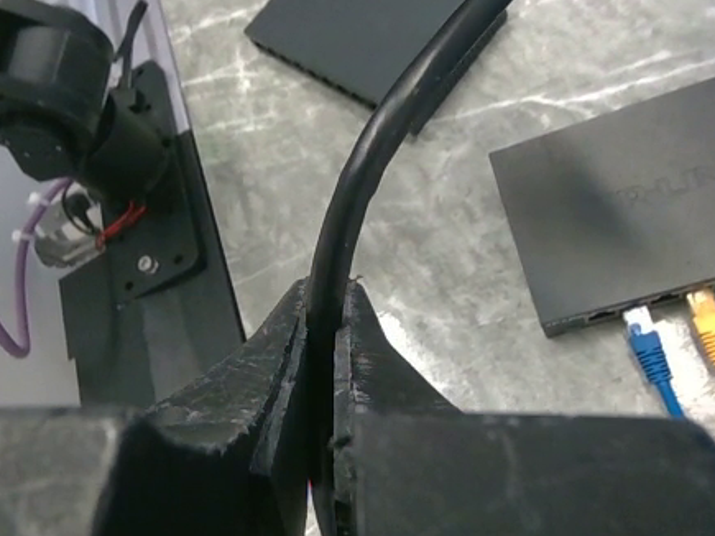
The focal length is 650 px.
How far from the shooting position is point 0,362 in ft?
1.525

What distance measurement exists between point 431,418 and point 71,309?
0.462m

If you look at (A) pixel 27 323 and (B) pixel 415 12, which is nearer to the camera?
(B) pixel 415 12

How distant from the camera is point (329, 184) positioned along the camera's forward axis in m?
0.412

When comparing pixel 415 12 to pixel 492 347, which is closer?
pixel 492 347

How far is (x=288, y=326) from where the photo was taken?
112mm

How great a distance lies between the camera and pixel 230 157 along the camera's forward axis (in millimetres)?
452

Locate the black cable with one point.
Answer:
(388,140)

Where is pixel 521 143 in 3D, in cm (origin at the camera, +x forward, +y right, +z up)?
(34.3, 8.8, 6.7)

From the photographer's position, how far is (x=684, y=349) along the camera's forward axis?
1.000 ft

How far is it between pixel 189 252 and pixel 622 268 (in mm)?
262

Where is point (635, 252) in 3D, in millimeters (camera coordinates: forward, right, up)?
(303, 130, 8)

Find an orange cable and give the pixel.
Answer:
[709, 313]

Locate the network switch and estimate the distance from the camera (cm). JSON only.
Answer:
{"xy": [701, 212], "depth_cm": 29.7}

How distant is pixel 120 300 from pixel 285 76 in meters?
0.193

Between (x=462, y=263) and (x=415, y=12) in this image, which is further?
(x=415, y=12)

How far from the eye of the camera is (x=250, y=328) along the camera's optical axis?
0.397 metres

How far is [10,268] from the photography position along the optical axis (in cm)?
49.3

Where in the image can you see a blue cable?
[650, 341]

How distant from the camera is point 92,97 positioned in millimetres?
365

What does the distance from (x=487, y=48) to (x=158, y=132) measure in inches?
9.45
